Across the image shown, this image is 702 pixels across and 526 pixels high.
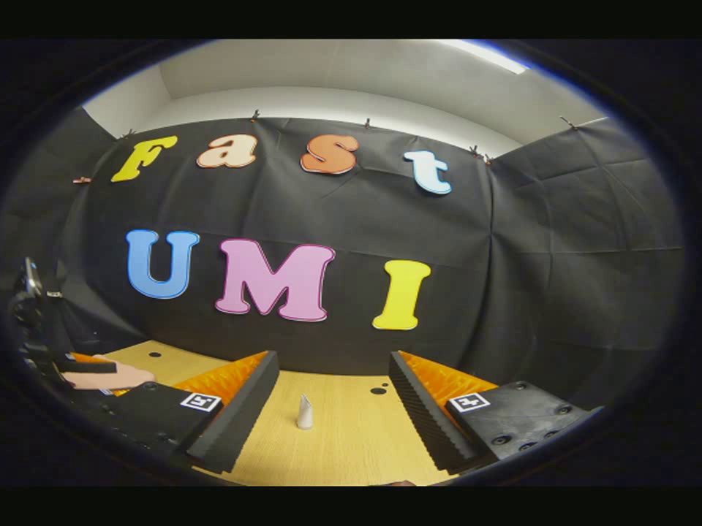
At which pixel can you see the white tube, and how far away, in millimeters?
(304, 413), 380 millimeters

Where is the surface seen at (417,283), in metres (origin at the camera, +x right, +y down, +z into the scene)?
(0.226, 0.073, 0.721)

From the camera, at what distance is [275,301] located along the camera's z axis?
65.0 centimetres

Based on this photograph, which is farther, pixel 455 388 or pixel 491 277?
pixel 491 277

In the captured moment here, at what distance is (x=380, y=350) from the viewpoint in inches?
27.64

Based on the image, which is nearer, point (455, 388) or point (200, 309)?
point (455, 388)

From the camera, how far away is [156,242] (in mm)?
564

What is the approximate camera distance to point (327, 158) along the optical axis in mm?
702

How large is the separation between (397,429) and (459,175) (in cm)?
104.9

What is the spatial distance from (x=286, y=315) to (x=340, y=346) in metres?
0.21

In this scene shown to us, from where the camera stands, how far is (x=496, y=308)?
0.71m

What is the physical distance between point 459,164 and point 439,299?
66.2cm

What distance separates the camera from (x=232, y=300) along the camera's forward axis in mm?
624

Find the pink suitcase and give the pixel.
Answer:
(110, 378)

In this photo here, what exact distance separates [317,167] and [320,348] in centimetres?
69.7

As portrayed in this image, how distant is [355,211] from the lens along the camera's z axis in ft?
2.29

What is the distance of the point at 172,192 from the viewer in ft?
1.88

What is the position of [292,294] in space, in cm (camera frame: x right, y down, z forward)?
(-17.9, 10.7, 65.8)
